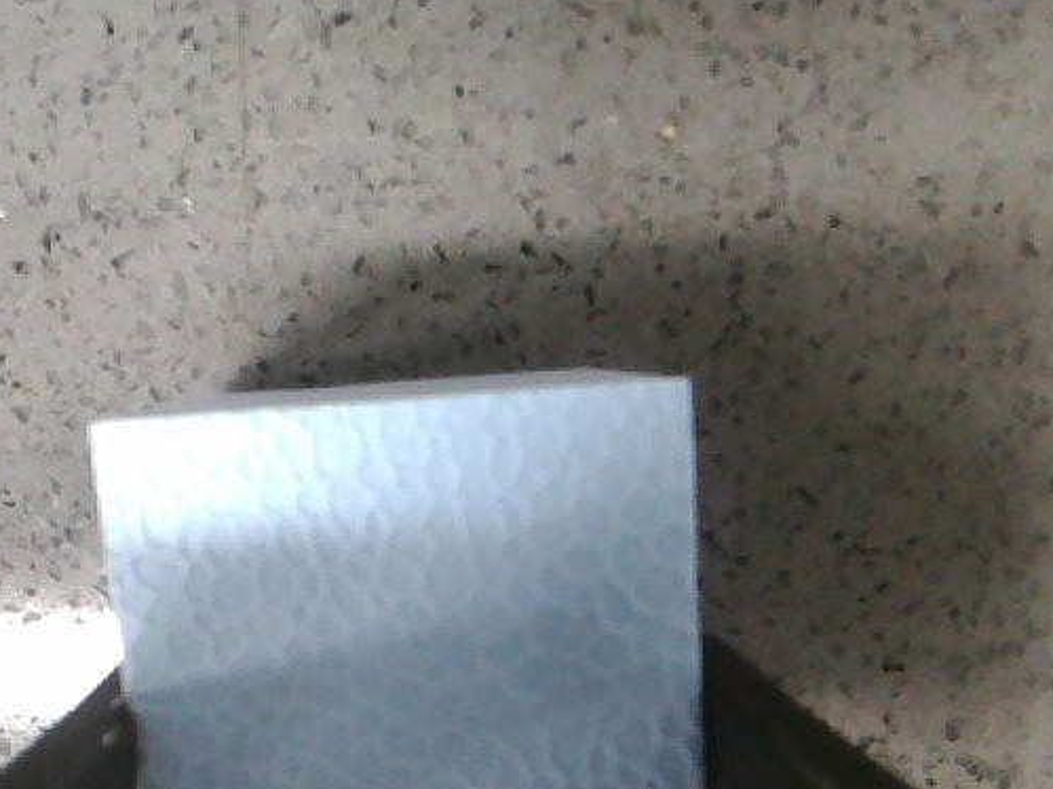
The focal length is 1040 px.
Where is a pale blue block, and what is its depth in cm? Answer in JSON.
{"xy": [406, 602], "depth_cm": 10.3}
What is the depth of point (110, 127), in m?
0.16
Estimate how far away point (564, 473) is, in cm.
10.3
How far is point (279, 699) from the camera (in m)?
0.10
